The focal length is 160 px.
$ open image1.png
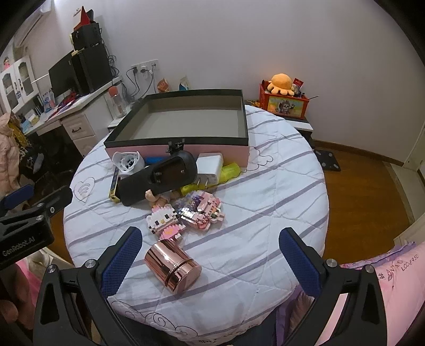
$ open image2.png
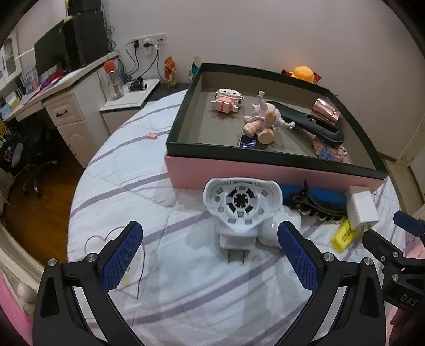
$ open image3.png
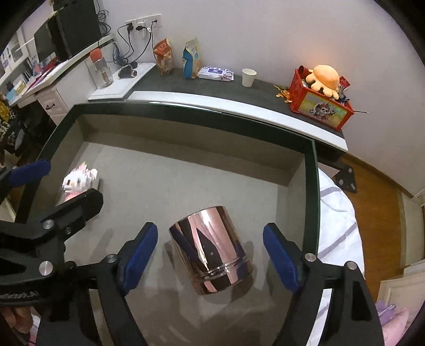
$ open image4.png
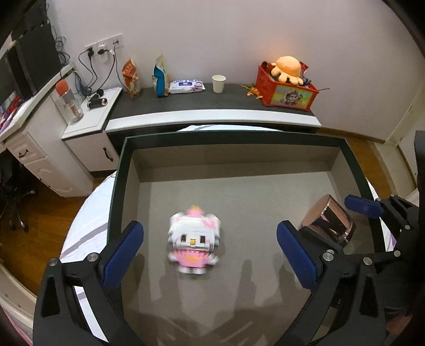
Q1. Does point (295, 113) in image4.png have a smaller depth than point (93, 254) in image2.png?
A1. nope

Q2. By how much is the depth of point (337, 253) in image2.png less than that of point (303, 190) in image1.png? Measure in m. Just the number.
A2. 0.119

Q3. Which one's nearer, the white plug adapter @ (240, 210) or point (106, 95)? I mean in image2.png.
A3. white plug adapter @ (240, 210)

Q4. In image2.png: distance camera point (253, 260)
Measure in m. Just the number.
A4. 0.123

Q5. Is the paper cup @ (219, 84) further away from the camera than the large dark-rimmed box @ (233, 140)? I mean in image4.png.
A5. yep

